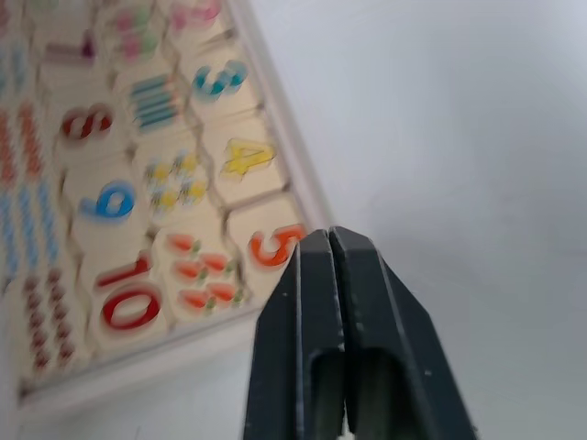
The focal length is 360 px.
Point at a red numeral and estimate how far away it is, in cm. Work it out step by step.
Position in the image: (288, 234)
Endpoints: (275, 230), (282, 264)
Size in the image = sqrt((282 - 275)^2 + (264 - 230)^2) = 35 px
True size ≈ 1.3 cm
Depth = focal length * true size / size in the image = 360 * 1.3 / 35 = 13.4 cm
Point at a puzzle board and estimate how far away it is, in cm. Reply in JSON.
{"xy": [151, 222], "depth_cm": 13.3}
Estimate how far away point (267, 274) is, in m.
0.13
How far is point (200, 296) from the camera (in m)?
0.13
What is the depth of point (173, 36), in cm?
15.3
